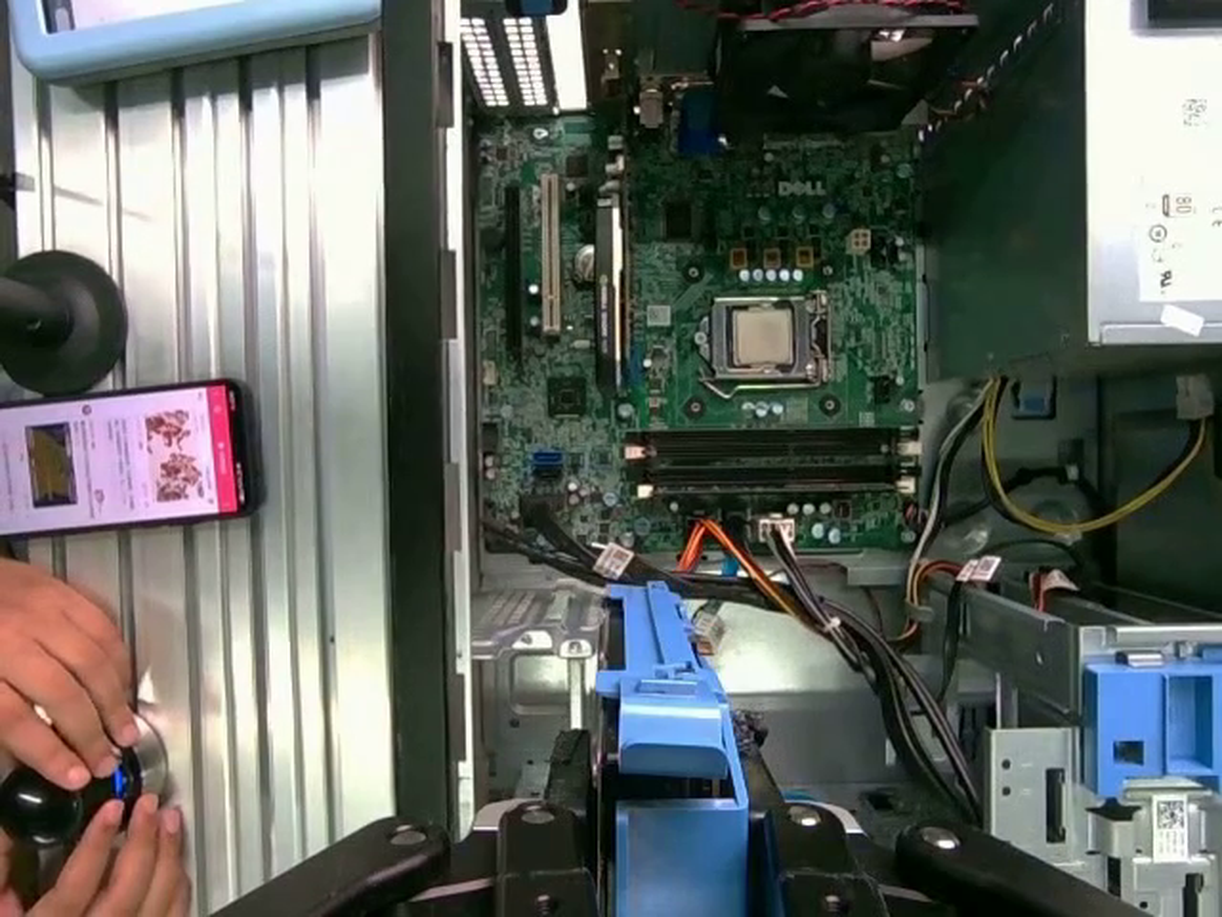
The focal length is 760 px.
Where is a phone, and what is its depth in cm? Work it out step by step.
Position in the image: (138, 457)
Endpoints: (118, 392), (132, 527)
Size in pixels = sqrt((132 - 118)^2 + (527 - 392)^2) = 136 px
True size: about 7.8 cm
Distance from the camera = focal length * true size / size in pixels = 760 * 7.8 / 136 = 43.6 cm
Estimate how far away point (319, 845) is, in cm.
44.4
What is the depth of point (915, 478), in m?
0.416
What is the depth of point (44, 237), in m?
0.441
